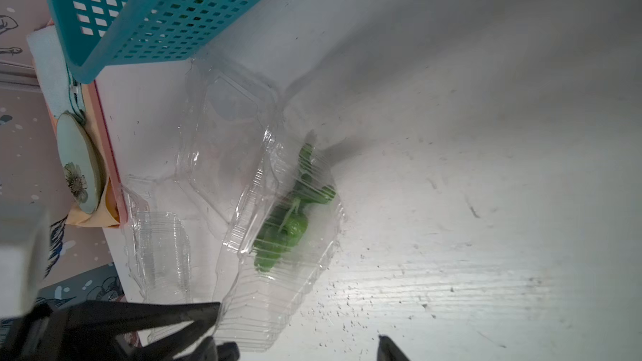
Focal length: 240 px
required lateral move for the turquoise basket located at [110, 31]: Left.
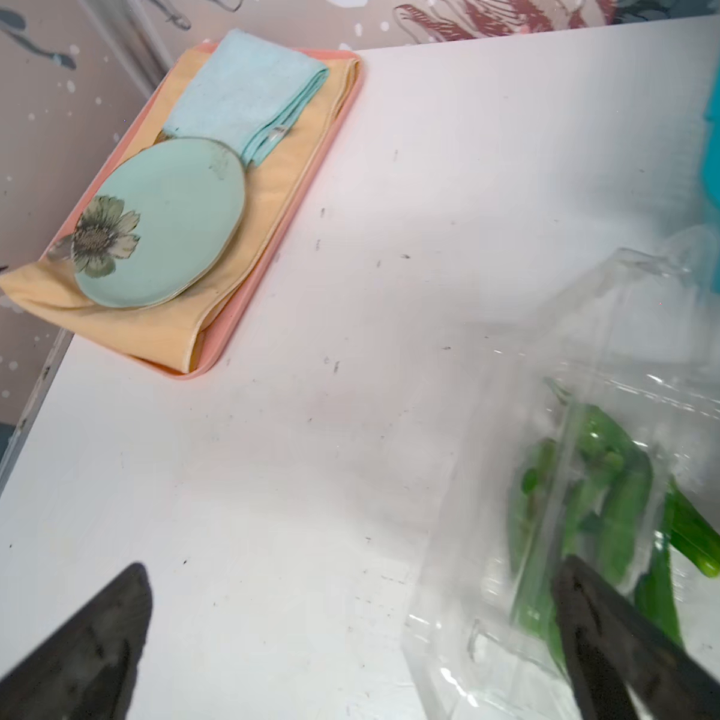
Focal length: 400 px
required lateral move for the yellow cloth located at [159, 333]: Left.
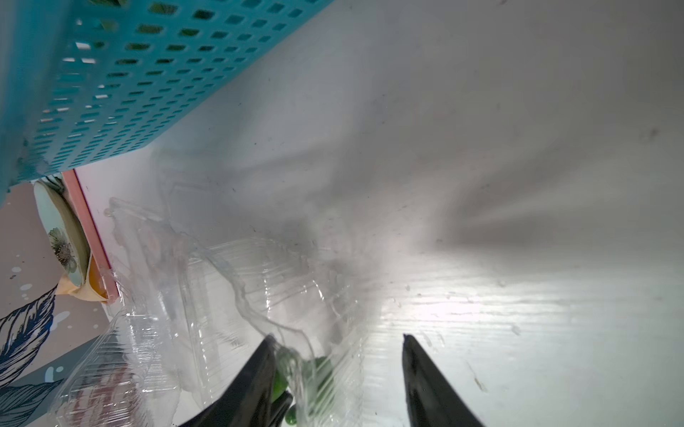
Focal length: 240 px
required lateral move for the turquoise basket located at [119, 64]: Left.
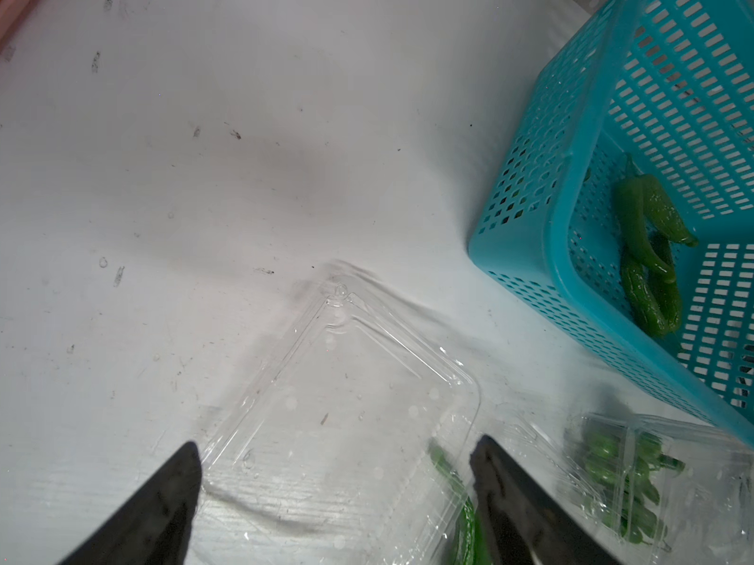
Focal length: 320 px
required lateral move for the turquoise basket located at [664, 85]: Right.
